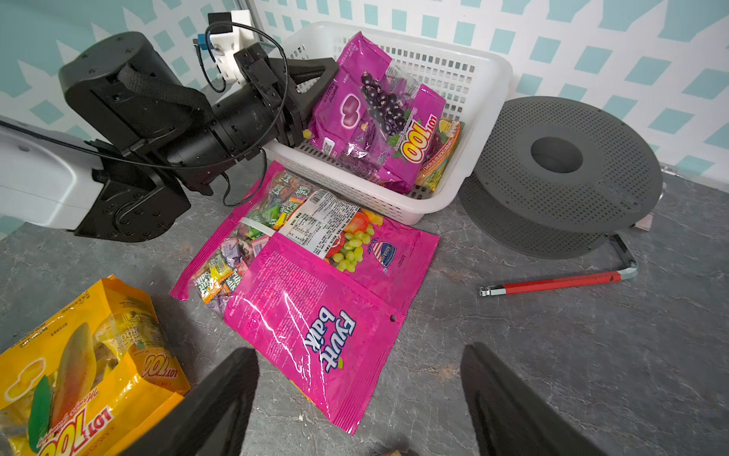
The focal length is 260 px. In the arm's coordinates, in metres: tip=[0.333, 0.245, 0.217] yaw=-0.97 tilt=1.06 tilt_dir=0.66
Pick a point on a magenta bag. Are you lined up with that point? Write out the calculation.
Magenta bag: pixel (376, 117)
Going straight down, the gripper lands at: (379, 391)
Offset right in the image ≈ 0.010 m
Offset up in the image ≈ 0.264 m
Image right, in the arm's axes = (cos(yaw), sin(yaw)) = (cos(-0.97), sin(-0.97)) = (0.565, -0.825)
Image up, in the arm's axes = (-sin(yaw), cos(yaw)) = (0.825, 0.565)
Move = offset right × image right + offset up × image up = 0.010 × (0.565, -0.825) + 0.264 × (0.825, 0.565) = (0.223, 0.141) m
New position = tip + move = (0.333, 0.245) + (0.223, 0.141) = (0.556, 0.386) m
Length of the move = √(0.223² + 0.141²) = 0.264 m
Lined up (within 0.02 m)? 0.264 ≥ 0.02, so no
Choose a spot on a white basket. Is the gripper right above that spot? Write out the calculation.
White basket: pixel (469, 75)
Going straight down, the gripper lands at: (379, 391)
Offset right in the image ≈ 0.151 m
Offset up in the image ≈ 0.368 m
Image right, in the arm's axes = (cos(yaw), sin(yaw)) = (cos(-0.97), sin(-0.97)) = (0.565, -0.825)
Image up, in the arm's axes = (-sin(yaw), cos(yaw)) = (0.825, 0.565)
Move = offset right × image right + offset up × image up = 0.151 × (0.565, -0.825) + 0.368 × (0.825, 0.565) = (0.389, 0.083) m
New position = tip + move = (0.333, 0.245) + (0.389, 0.083) = (0.722, 0.328) m
Length of the move = √(0.389² + 0.083²) = 0.398 m
Lined up (within 0.02 m)? 0.398 ≥ 0.02, so no
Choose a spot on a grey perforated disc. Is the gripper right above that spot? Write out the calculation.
Grey perforated disc: pixel (596, 192)
Going straight down, the gripper lands at: (379, 391)
Offset right in the image ≈ 0.247 m
Offset up in the image ≈ 0.170 m
Image right, in the arm's axes = (cos(yaw), sin(yaw)) = (cos(-0.97), sin(-0.97)) = (0.565, -0.825)
Image up, in the arm's axes = (-sin(yaw), cos(yaw)) = (0.825, 0.565)
Move = offset right × image right + offset up × image up = 0.247 × (0.565, -0.825) + 0.170 × (0.825, 0.565) = (0.280, -0.108) m
New position = tip + move = (0.333, 0.245) + (0.280, -0.108) = (0.613, 0.137) m
Length of the move = √(0.280² + (-0.108)²) = 0.300 m
Lined up (within 0.02 m)? 0.300 ≥ 0.02, so no
